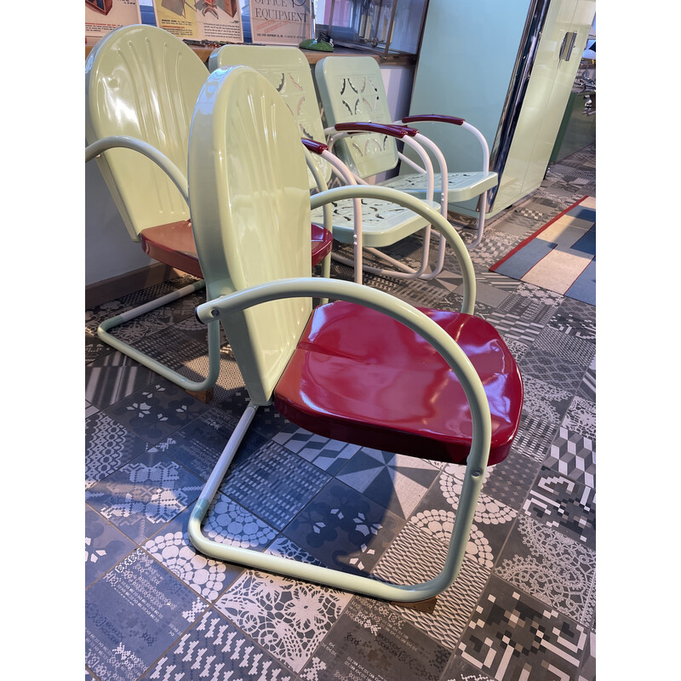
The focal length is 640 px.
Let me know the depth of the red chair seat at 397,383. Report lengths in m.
Around 1.03 m
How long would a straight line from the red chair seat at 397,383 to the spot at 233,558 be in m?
Around 0.46 m
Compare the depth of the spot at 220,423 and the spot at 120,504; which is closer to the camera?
The spot at 120,504
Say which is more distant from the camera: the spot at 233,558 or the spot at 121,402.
The spot at 121,402
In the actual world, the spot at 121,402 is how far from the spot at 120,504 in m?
Around 0.32 m
